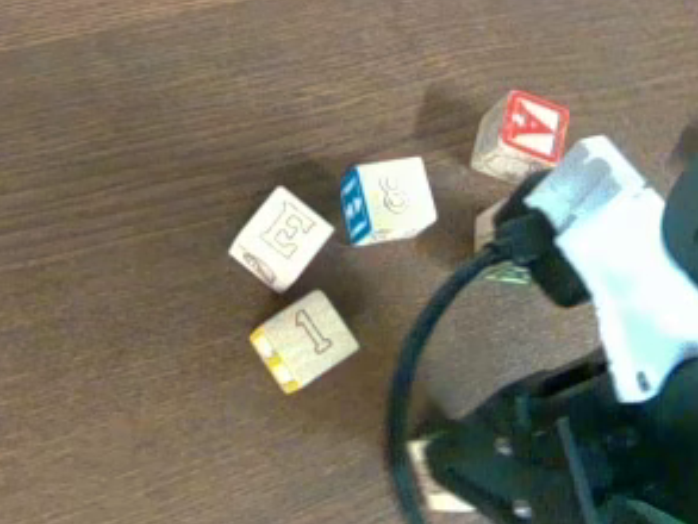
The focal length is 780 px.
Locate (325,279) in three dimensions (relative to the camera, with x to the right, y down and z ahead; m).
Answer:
(-0.012, 0.008, 0.358)

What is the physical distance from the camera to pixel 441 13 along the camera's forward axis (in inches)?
16.42

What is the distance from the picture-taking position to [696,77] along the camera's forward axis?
450 mm

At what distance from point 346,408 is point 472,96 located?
0.568ft

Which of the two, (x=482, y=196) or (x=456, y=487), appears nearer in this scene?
(x=456, y=487)

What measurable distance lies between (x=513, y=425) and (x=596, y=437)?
0.089 feet

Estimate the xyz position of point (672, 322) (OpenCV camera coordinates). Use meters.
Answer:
(0.089, 0.017, 0.232)

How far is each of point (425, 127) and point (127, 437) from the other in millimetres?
207

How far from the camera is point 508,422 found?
260mm

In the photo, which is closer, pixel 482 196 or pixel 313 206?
pixel 313 206

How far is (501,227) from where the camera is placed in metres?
0.27

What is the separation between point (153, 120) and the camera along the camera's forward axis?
0.35 meters

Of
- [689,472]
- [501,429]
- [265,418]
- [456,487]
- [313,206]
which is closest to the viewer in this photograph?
[689,472]

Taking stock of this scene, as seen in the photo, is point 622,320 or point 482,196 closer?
point 622,320

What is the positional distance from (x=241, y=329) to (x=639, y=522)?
0.852ft

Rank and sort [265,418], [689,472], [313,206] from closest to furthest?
[689,472] → [265,418] → [313,206]

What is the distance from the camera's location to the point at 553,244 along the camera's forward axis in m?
0.26

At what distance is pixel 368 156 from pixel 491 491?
0.560ft

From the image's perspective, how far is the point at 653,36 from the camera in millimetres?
450

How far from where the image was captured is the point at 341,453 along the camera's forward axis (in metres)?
0.34

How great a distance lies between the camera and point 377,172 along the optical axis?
0.34 metres

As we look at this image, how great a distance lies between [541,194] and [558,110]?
0.436 feet

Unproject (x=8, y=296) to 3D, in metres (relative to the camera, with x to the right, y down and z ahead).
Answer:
(-0.146, 0.015, 0.315)
